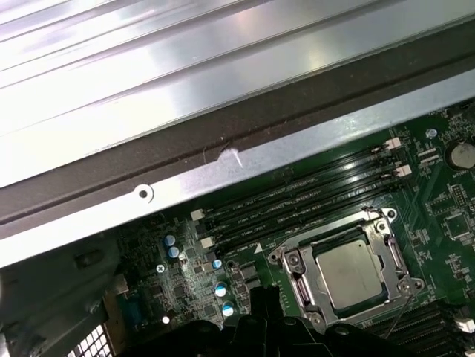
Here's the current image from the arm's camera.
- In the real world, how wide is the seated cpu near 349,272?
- ~3.7 cm.
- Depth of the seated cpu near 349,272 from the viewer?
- ~21.0 cm.
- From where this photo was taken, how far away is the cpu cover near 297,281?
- ~21.4 cm.
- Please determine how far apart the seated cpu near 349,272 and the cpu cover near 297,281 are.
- ~3.8 cm.
